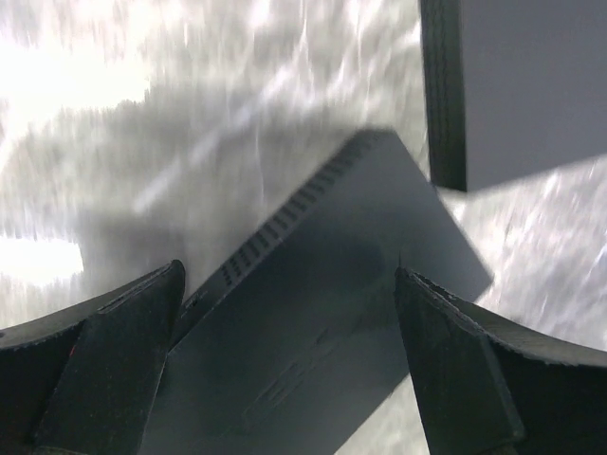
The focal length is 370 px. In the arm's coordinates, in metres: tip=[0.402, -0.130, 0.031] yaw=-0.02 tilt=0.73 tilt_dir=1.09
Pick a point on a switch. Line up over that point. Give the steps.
Switch: pixel (322, 313)
Spot straight below the gripper: (287, 273)
Error right in the picture ≈ 0.013 m
Error up in the picture ≈ -0.017 m
Picture right, in the arm's axes = (cos(yaw), sin(yaw)) = (cos(-0.02), sin(-0.02)) = (1.000, -0.020)
Picture up, in the arm's axes = (-sin(yaw), cos(yaw)) = (0.020, 1.000)
Move = error right × picture right + error up × picture up = 0.013 × (1.000, -0.020) + (-0.017) × (0.020, 1.000) = (0.013, -0.017) m
New position = tip + move = (0.402, -0.130) + (0.013, -0.017) = (0.415, -0.147) m
Length of the move = √(0.013² + (-0.017)²) = 0.021 m
Lined up before the move (within 0.02 m)? 0.021 ≥ 0.02, so no
